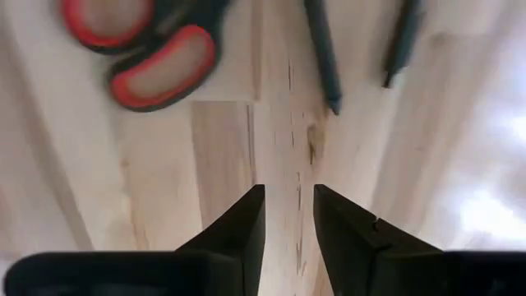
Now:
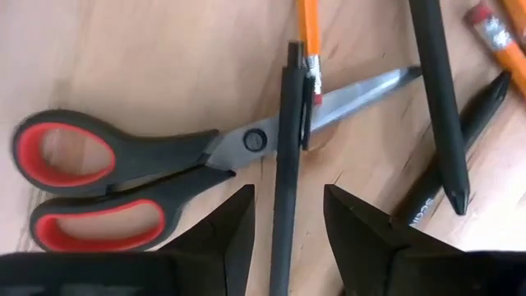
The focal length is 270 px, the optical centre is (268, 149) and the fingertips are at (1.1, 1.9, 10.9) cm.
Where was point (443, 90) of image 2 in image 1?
out of view
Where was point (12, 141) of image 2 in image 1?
[63, 7]
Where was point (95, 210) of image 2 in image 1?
[152, 57]
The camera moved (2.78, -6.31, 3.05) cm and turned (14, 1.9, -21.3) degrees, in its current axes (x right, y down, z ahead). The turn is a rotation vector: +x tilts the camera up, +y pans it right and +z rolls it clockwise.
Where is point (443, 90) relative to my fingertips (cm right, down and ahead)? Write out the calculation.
Same point in image 1: out of view, so can't triangulate
Depth by eye ≈ 11.0 cm
Right of the camera = (x - centre x) * depth / focal length = (443 - 268) * 11.0 / 270 = 7.1 cm
Down from the camera = (y - centre y) * depth / focal length = (90 - 149) * 11.0 / 270 = -2.4 cm
Offset = (right, down, depth) - fingertips = (7.1, -2.4, 11.0) - (1.1, 1.9, 10.9) = (6.0, -4.3, 0.1) cm
Would closing now pinch that exact spot? no
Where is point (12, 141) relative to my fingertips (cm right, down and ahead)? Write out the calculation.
Same point in image 1: (63, 7)
Lens distortion: small
With the camera's turn undone = (63, 7) rotated by (-14, -1.9, 21.3) degrees = (122, 22)
Parallax in y = 22 - 141 = -119 px
Pixels from centre = 22 - 149 = -127 px
Depth = (focal length * move down - pixels from centre * move ahead) / parallax = (270 * (-6.31) - (-127) * 3.05) / (-119) = (-1703.7 - (-387.35)) / (-119) = -1316.35 / (-119) = 11.1 cm
Right of the camera ≈ -10.7 cm
Down from the camera ≈ -0.4 cm
Offset = (right, down, depth) - fingertips = (-10.7, -0.4, 11.1) - (1.1, 1.9, 10.9) = (-11.8, -2.3, 0.2) cm
Would closing now pinch that exact spot? no
